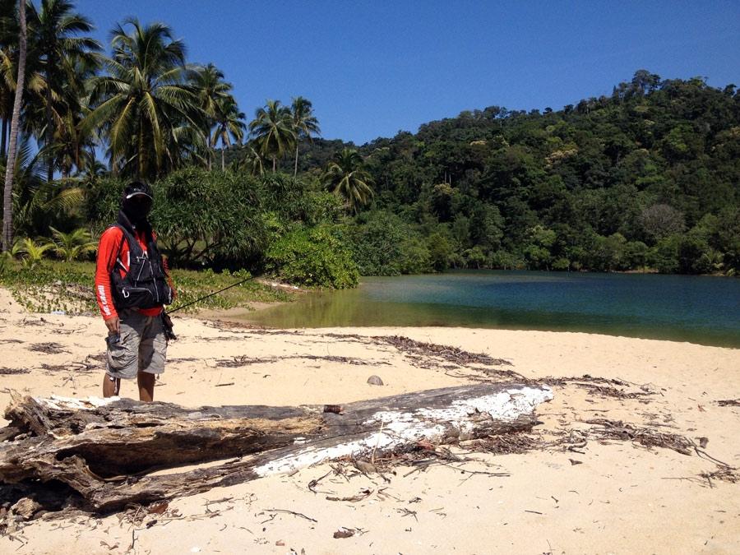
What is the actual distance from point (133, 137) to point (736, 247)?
51447 millimetres

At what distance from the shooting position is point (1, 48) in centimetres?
2178

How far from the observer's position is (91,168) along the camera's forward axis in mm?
38250

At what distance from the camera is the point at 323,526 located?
2877 mm

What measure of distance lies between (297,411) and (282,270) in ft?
73.9

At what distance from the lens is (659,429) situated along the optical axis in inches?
197

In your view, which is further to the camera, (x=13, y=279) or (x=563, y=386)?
(x=13, y=279)

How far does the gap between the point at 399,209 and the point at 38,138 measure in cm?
5248

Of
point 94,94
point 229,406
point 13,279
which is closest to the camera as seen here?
point 229,406

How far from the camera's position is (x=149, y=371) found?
4164mm

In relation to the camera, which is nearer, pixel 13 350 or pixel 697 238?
pixel 13 350

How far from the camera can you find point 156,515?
2.92 meters

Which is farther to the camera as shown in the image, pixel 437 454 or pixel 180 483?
pixel 437 454

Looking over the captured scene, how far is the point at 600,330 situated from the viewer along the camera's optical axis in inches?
595

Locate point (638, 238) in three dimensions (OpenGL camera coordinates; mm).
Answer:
(31138, 4578, -62500)

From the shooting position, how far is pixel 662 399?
21.3ft

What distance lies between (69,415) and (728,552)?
3631 millimetres

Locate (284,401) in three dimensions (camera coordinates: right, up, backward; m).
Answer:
(-0.84, -1.23, -5.34)

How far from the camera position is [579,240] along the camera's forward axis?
6456cm

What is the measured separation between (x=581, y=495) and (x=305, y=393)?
10.1 feet

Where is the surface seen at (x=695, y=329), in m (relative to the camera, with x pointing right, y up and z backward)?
(9.26, -1.48, -15.34)

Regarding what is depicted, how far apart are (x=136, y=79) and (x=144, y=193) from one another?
69.6 ft

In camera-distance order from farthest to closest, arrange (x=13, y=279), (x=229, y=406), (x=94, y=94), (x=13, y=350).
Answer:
(x=94, y=94) > (x=13, y=279) > (x=13, y=350) > (x=229, y=406)
